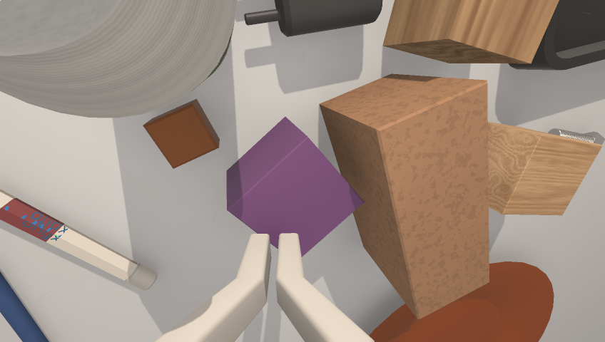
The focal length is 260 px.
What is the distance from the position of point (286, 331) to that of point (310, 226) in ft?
0.430

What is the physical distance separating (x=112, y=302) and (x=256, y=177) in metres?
0.127

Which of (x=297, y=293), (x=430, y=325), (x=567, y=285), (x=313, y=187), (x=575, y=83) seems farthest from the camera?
(x=567, y=285)

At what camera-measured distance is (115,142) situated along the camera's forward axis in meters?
0.121

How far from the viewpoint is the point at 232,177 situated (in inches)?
4.91

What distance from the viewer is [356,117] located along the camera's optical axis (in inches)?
4.04

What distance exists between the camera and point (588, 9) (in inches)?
6.28

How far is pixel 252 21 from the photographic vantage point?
10.8cm

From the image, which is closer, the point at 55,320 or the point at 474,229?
the point at 474,229

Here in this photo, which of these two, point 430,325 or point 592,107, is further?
point 430,325

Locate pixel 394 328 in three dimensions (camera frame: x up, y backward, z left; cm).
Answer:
(-13.0, -21.6, -7.6)

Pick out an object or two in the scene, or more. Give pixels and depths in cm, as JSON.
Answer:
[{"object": "box", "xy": [418, 181], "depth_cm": 9.9}, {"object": "pen", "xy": [18, 315], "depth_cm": 13.3}, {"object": "block", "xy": [182, 133], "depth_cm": 11.1}, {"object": "bolt", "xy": [586, 137], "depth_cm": 19.4}, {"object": "pencil", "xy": [73, 241], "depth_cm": 12.4}, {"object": "cube", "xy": [289, 188], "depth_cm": 10.6}]

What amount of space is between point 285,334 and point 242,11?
21.5cm

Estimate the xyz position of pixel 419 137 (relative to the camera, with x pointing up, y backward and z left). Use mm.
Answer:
(12, -91, -41)

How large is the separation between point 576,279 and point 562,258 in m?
0.058

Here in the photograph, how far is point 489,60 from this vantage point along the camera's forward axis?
0.401 ft

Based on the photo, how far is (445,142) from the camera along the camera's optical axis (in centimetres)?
9.5

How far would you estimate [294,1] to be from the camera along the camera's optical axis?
10.2 centimetres
